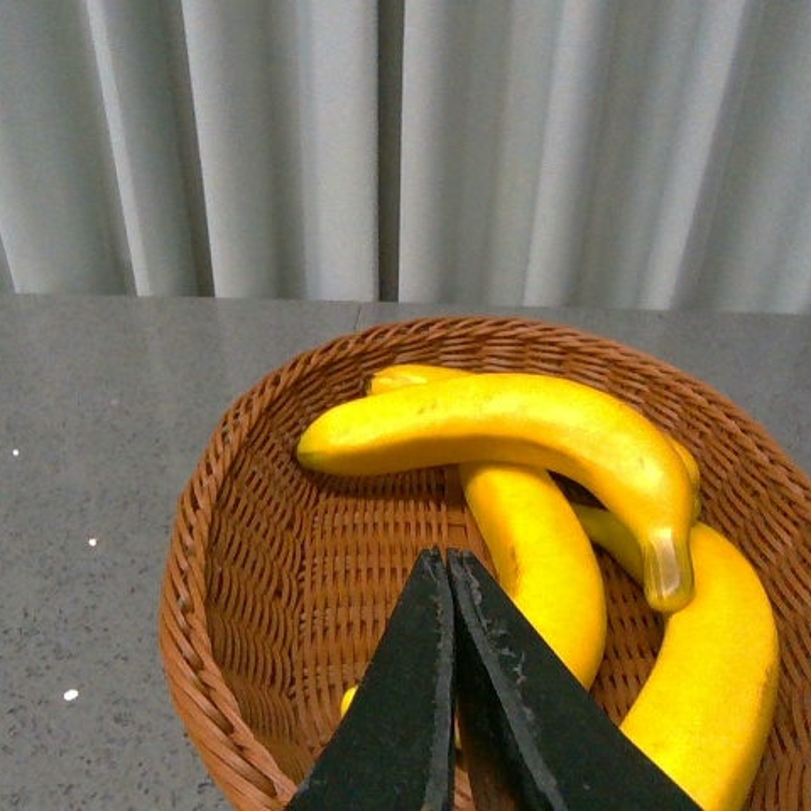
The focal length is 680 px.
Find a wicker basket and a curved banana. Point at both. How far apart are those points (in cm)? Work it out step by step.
Wicker basket: at (289, 558), depth ≈ 31.1 cm
Curved banana: at (538, 421), depth ≈ 30.0 cm
Offset across the image ≈ 12.9 cm
Depth offset = 31.1 − 30.0 = 1.1 cm
Straight-line distance = √(offset across the image² + depth offset²) = √(12.9² + 1.1²) = 12.9 cm
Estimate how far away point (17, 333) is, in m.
0.569
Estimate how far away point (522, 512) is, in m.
0.294
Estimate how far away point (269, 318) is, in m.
0.598
